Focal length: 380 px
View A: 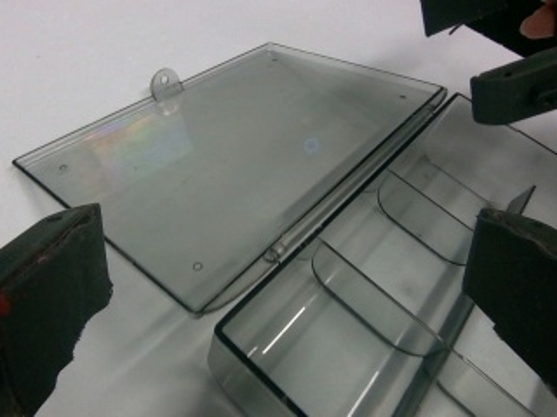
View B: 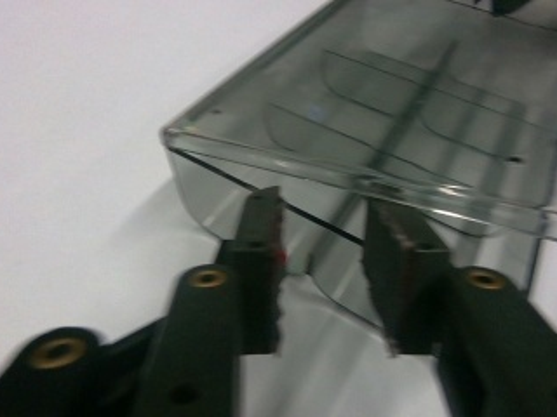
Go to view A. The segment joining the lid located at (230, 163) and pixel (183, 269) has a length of 66 millimeters.
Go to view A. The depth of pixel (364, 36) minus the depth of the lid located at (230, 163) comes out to 116 millimeters.
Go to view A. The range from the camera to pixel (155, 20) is 260 millimeters.
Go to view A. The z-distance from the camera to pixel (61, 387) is 122 millimeters.
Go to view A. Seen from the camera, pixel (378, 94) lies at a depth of 269 millimeters.
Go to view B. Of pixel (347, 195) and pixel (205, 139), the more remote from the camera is pixel (347, 195).
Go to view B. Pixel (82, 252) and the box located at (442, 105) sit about 204 millimeters from each other.
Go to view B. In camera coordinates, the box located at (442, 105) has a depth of 219 millimeters.
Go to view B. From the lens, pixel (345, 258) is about 156 millimeters away.
